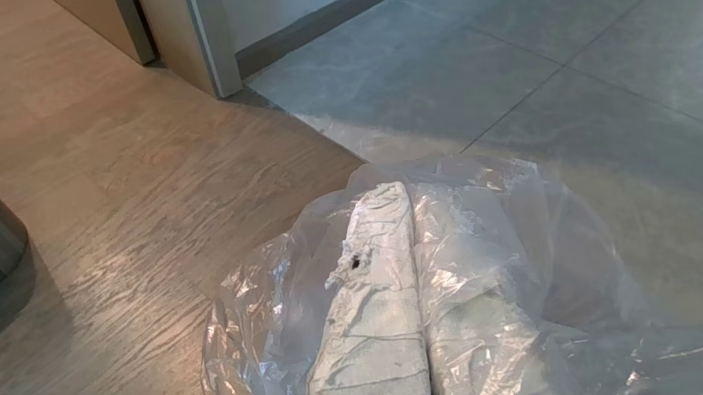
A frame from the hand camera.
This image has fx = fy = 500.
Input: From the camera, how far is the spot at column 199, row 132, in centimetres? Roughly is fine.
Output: 122
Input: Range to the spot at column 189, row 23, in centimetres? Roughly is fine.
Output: 117
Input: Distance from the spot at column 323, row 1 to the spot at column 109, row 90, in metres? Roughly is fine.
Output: 0.64
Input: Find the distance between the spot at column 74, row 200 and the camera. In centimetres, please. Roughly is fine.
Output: 108
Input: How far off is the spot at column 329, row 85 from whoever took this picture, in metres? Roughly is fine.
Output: 1.33
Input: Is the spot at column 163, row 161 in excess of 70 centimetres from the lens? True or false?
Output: True.
